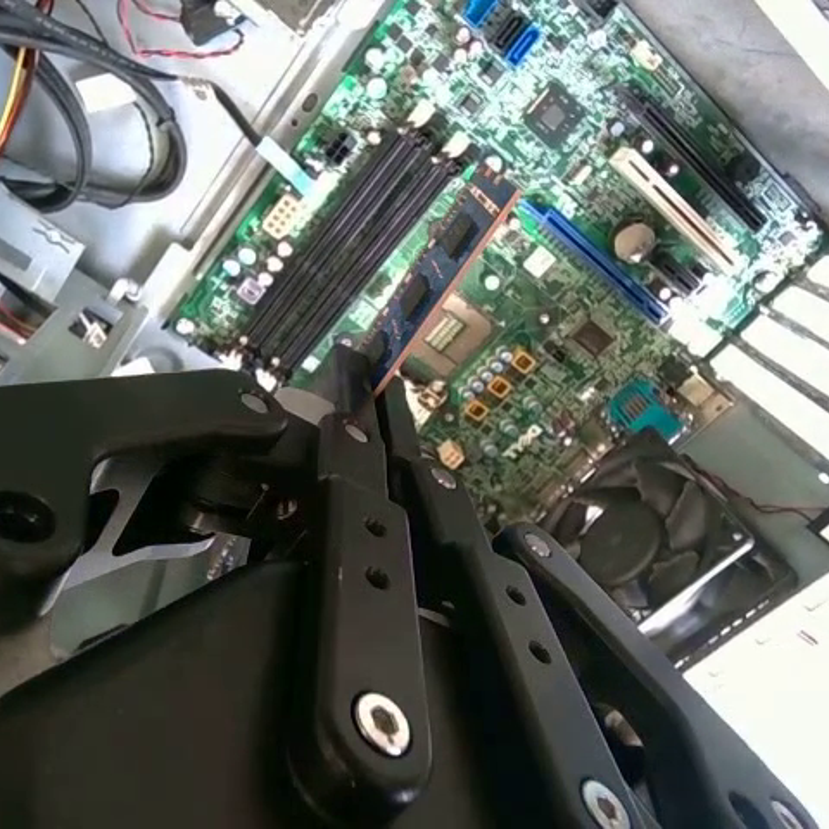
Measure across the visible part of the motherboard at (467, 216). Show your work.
True size ≈ 25.1 cm
Opposite edges: (320, 112), (729, 401)
Size in pixels = √((729 - 320)² + (401 - 112)²) = 501 px
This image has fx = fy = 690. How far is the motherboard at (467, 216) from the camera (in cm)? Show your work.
Depth = focal length × true size / size in pixels = 690 × 25.1 / 501 = 34.6 cm
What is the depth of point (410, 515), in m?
0.11
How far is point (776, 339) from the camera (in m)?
0.34
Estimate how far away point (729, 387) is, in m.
0.35
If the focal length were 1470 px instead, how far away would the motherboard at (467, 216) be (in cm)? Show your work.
Depth = focal length × true size / size in pixels = 1470 × 25.1 / 501 = 73.6 cm
